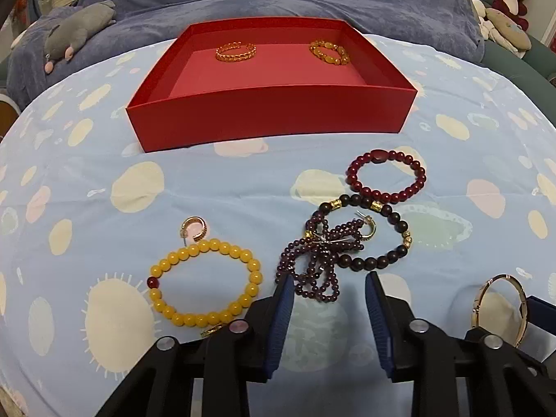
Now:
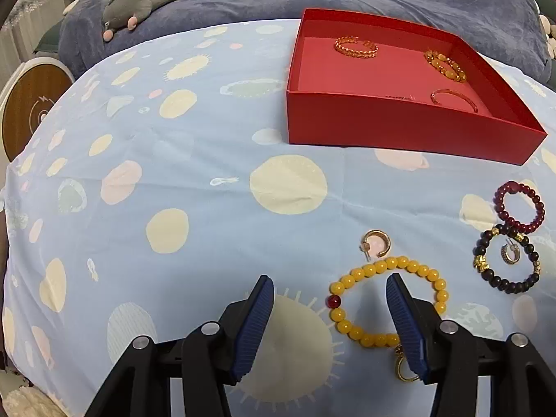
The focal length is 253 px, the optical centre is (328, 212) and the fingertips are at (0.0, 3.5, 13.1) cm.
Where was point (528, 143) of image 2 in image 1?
[399, 105]
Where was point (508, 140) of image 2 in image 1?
[372, 106]
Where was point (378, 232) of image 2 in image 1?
[196, 218]
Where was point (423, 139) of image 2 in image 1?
[273, 124]
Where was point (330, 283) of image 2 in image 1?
[151, 267]
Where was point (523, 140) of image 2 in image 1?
[391, 103]
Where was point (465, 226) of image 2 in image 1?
[298, 202]
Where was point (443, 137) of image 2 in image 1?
[295, 117]
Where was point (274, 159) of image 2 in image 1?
[132, 167]
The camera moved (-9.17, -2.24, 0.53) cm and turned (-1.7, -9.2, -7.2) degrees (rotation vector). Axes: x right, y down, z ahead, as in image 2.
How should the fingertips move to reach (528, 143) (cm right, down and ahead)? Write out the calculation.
Same point in image 1: (399, 105)
Lens distortion: too large to triangulate
Depth ~ 17.7 cm
Right of the camera ~ 18.9 cm
Down from the camera ~ -6.6 cm
Offset = (right, down, depth) - fingertips = (18.9, -6.6, 17.7) - (0.0, 3.5, 13.1) = (18.9, -10.1, 4.6) cm
Between the fingers? no
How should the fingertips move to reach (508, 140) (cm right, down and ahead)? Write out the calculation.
Same point in image 1: (372, 106)
Lens distortion: too large to triangulate
Depth ~ 17.8 cm
Right of the camera ~ 16.1 cm
Down from the camera ~ -6.5 cm
Offset = (right, down, depth) - fingertips = (16.1, -6.5, 17.8) - (0.0, 3.5, 13.1) = (16.1, -10.0, 4.7) cm
Between the fingers? no
